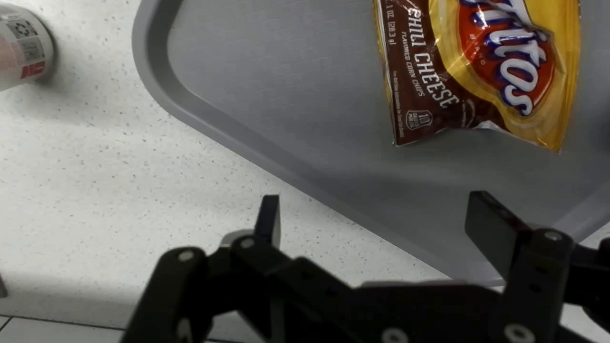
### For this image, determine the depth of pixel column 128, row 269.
Pixel column 128, row 269 sits about 397 mm away.

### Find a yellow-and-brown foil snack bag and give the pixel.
column 482, row 71

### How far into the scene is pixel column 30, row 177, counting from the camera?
It's about 341 mm away.

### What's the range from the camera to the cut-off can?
Estimated at 247 mm.

